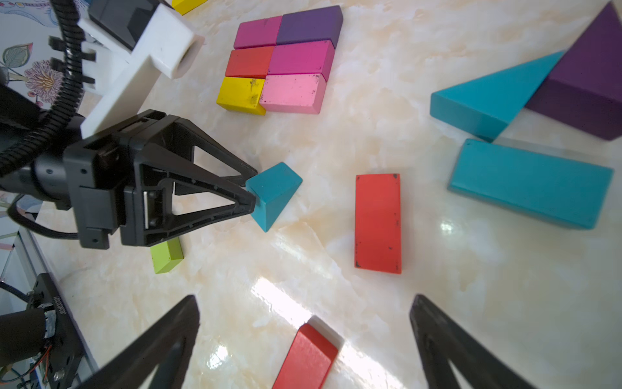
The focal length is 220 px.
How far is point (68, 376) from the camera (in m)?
0.295
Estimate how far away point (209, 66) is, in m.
0.283
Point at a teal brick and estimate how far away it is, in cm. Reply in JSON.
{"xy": [528, 184], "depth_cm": 11.6}
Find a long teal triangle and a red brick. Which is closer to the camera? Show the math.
Long teal triangle: pixel (488, 97), depth ≈ 11.8 cm
Red brick: pixel (377, 222), depth ≈ 14.6 cm
Comparison: 11.8 < 14.6
Closer to the camera: long teal triangle
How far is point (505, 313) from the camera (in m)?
0.123
